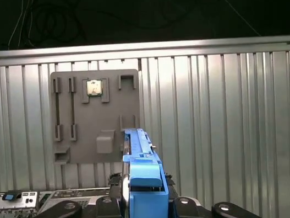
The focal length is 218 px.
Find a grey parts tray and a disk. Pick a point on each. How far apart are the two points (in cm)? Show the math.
Grey parts tray: at (94, 116), depth ≈ 51.4 cm
Disk: at (141, 160), depth ≈ 13.4 cm
Difference in the image plane ≈ 7.9 cm
Depth difference = 51.4 − 13.4 = 38.0 cm
Straight-line distance = √(difference in the image plane² + depth difference²) = √(7.9² + 38.0²) = 38.8 cm
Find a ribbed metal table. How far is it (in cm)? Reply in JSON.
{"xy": [223, 132], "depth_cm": 52.3}
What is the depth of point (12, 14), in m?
1.35
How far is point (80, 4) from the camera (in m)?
1.34
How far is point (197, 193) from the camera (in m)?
0.53
